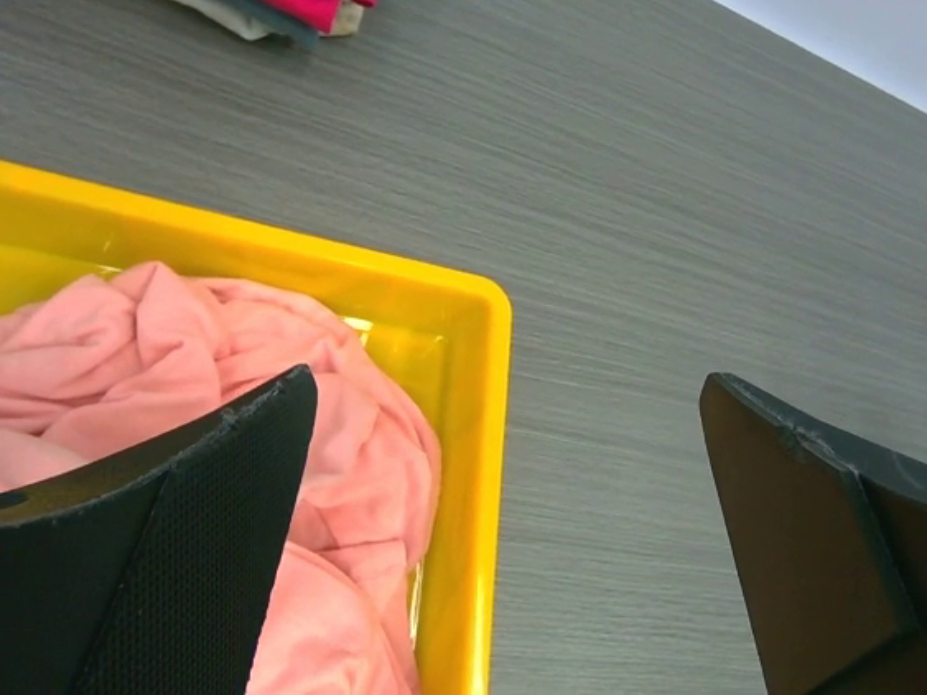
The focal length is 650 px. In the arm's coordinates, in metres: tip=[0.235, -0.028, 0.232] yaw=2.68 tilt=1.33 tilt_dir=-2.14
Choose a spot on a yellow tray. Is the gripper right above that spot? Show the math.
Yellow tray: at (433, 325)
Spot straight below the gripper: (355, 495)
Error right in the image ≈ 0.036 m
Error up in the image ≈ 0.097 m
Image right, in the arm's axes = (cos(yaw), sin(yaw)) = (cos(2.68), sin(2.68)) = (-0.895, 0.445)
Image up, in the arm's axes = (-sin(yaw), cos(yaw)) = (-0.445, -0.895)
Move = error right · image right + error up · image up = 0.036 · (-0.895, 0.445) + 0.097 · (-0.445, -0.895) = (-0.075, -0.071) m
Target = tip + move = (0.235, -0.028) + (-0.075, -0.071) = (0.160, -0.099) m
Length of the move = √((-0.075)² + (-0.071)²) = 0.103 m
Lined up (within 0.02 m)? 0.103 ≥ 0.02, so no
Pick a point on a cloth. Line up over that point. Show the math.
Cloth: at (116, 361)
Spot straight below the gripper: (355, 495)
Error right in the image ≈ -0.109 m
Error up in the image ≈ 0.046 m
Image right, in the arm's axes = (cos(yaw), sin(yaw)) = (cos(2.68), sin(2.68)) = (-0.895, 0.445)
Image up, in the arm's axes = (-sin(yaw), cos(yaw)) = (-0.445, -0.895)
Move = error right · image right + error up · image up = -0.109 · (-0.895, 0.445) + 0.046 · (-0.445, -0.895) = (0.077, -0.090) m
Target = tip + move = (0.235, -0.028) + (0.077, -0.090) = (0.312, -0.118) m
Length of the move = √(0.077² + (-0.090)²) = 0.118 m
Lined up before moving (within 0.02 m)? 0.118 ≥ 0.02, so no
